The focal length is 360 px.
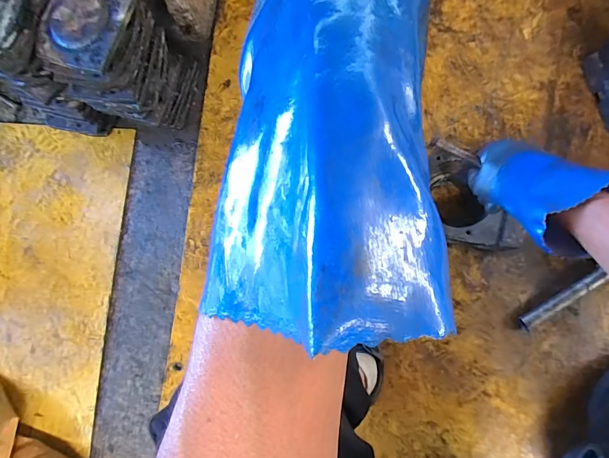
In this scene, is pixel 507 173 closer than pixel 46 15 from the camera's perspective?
Yes

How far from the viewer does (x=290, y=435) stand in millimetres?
139

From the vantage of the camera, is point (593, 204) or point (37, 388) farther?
point (37, 388)

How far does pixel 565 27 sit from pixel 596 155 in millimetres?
261

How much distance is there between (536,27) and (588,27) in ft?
0.309

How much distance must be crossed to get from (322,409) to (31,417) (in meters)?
0.852

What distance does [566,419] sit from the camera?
63.1cm

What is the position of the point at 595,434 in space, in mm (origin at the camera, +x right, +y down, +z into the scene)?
(459, 326, 559)

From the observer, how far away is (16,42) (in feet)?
1.909

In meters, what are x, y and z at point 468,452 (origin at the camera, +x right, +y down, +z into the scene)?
(0.297, 0.406, 0.637)

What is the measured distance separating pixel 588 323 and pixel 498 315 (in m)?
0.150

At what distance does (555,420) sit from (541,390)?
0.056 meters

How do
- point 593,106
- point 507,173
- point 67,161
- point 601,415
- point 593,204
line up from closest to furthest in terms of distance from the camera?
point 593,204 < point 507,173 < point 601,415 < point 593,106 < point 67,161

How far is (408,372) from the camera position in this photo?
67.6cm

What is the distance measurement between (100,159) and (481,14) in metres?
0.855

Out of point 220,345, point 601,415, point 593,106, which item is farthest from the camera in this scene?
point 593,106

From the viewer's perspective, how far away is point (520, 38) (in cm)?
74.2

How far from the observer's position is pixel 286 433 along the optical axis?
138 mm

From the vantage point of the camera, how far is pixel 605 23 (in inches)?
28.59

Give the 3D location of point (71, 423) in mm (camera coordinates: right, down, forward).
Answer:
(-475, 398, 710)

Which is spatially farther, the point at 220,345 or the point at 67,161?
the point at 67,161

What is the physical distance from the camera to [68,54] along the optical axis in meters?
0.573

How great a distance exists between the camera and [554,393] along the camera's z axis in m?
0.638
